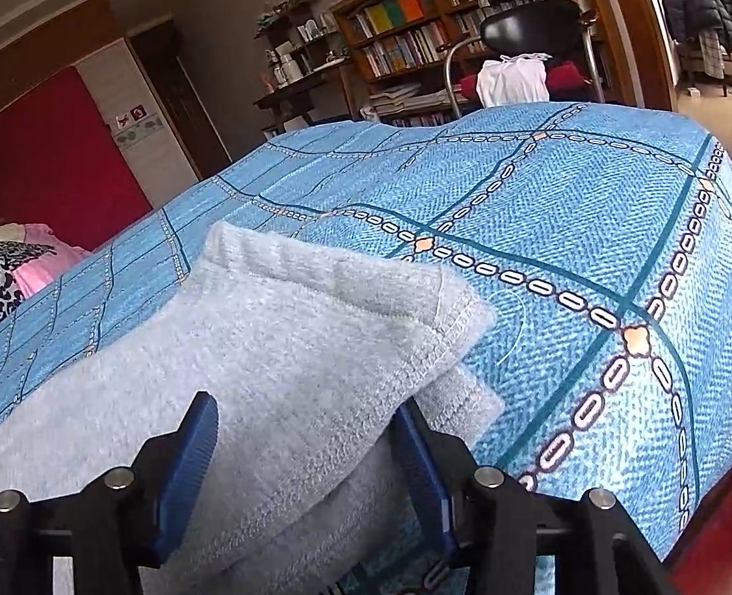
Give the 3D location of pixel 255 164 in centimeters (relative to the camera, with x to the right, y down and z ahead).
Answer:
(-20.4, -25.5, 70.9)

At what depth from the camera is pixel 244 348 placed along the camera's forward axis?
172 mm

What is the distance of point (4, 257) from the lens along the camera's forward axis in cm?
90.9

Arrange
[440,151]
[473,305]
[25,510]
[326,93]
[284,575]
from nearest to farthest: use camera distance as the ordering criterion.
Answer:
1. [25,510]
2. [284,575]
3. [473,305]
4. [440,151]
5. [326,93]

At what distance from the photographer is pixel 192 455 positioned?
87mm

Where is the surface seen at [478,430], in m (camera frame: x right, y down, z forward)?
(0.037, 0.042, 0.120)

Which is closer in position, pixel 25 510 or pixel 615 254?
pixel 25 510

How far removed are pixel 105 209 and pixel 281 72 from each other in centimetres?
193.1

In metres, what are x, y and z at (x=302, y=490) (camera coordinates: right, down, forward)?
(-0.017, 0.056, 0.106)

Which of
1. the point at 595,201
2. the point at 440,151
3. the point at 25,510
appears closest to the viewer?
the point at 25,510

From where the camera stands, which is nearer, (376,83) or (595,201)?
(595,201)

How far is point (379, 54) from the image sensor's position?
2.194 metres

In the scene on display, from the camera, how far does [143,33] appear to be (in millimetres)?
3889

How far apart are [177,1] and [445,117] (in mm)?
4131

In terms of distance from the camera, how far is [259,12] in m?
2.855

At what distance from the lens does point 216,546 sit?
9.9 centimetres

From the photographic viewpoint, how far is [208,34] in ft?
11.987

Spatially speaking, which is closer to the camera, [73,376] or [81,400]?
[81,400]

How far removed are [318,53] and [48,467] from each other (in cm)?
321.6

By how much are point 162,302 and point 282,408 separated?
28.8cm

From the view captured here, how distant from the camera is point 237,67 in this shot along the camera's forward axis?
365.6cm

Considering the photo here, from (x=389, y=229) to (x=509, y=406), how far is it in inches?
5.60

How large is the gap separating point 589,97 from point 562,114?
954 mm
